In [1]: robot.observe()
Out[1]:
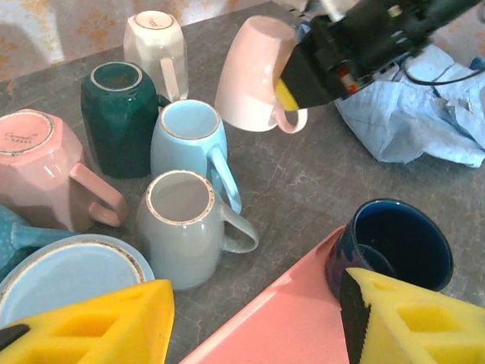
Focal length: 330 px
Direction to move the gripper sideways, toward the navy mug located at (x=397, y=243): right.
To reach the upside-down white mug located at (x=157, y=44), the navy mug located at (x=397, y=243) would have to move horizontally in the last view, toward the left.
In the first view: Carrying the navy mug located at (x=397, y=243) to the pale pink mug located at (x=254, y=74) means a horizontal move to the left in the frame.
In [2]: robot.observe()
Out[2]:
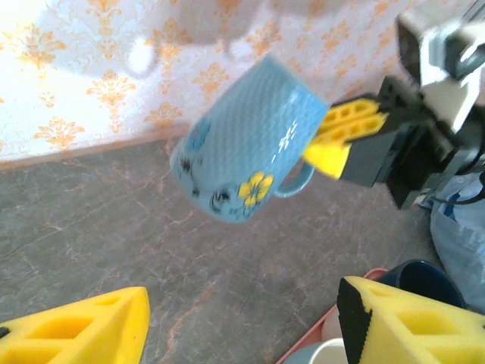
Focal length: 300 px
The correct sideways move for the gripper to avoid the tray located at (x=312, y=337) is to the left.
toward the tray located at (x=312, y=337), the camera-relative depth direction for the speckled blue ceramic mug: farther
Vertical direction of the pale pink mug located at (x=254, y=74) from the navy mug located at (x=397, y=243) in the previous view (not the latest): up
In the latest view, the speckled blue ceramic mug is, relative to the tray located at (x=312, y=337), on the left.
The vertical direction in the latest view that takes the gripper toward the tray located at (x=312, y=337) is down.
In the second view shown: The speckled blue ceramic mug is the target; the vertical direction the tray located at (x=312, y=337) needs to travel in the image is up.
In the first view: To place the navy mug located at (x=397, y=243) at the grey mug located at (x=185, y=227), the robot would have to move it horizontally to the left in the image.
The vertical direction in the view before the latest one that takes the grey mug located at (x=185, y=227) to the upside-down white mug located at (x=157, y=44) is up.
